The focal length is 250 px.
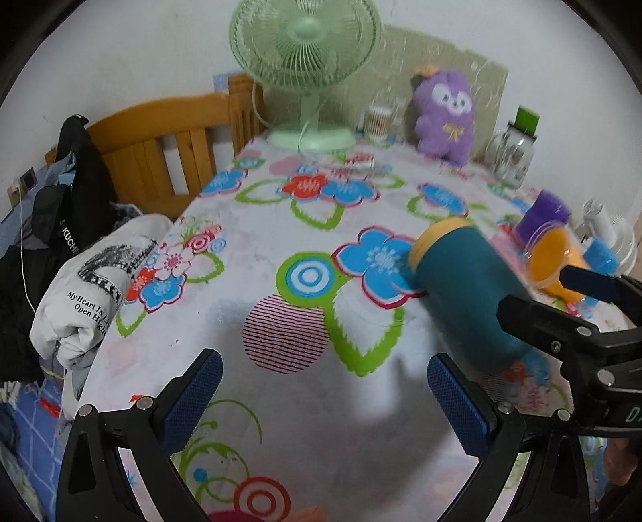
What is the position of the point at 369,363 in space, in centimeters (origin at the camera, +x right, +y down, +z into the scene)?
(2.9, 5.2, 14.8)

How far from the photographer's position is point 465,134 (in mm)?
375

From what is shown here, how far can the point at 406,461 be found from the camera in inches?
4.17

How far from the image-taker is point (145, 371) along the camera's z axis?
5.01 inches

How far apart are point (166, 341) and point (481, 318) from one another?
0.681 ft

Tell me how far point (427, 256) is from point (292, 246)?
0.373 ft

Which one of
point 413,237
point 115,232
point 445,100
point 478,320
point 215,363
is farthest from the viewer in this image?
point 115,232

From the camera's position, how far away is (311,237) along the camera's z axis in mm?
224

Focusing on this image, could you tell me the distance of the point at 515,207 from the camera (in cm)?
33.1

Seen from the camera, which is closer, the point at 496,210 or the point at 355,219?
the point at 355,219

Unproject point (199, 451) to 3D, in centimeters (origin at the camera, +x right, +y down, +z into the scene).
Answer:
(-7.0, 9.6, 10.1)

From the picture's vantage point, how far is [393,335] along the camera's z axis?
16.1 centimetres

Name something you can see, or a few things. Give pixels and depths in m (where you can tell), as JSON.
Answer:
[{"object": "white printed shirt", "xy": [92, 289]}, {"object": "flowered cloth", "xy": [281, 225], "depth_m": 0.235}, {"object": "wooden headboard", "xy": [161, 153], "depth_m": 0.506}]

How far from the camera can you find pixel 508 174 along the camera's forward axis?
38.3 centimetres

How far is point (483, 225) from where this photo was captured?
0.27m

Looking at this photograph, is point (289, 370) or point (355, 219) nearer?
point (289, 370)

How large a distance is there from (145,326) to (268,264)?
0.11 metres

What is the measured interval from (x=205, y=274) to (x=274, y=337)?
0.08 metres
